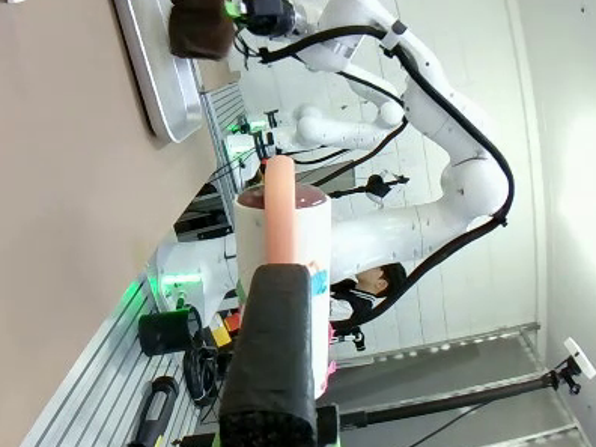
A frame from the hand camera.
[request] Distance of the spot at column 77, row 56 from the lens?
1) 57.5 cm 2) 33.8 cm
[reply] 1
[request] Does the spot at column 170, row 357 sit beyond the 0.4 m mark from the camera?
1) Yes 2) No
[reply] 1
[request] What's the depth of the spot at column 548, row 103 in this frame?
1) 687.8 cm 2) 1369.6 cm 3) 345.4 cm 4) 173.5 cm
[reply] 3
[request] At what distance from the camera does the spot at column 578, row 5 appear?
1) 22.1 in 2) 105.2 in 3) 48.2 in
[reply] 2
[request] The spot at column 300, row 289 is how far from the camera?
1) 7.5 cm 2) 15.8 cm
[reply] 2
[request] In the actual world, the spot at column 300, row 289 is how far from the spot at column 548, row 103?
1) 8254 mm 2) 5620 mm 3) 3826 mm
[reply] 3
